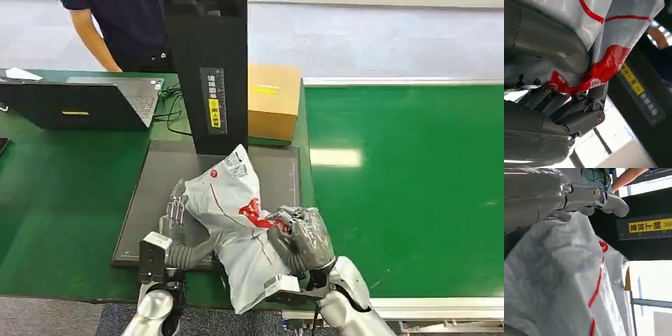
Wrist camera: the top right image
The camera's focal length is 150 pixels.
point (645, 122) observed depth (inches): 14.0
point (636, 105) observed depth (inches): 14.4
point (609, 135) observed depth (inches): 82.8
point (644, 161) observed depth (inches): 72.5
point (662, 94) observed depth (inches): 14.5
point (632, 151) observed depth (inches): 72.7
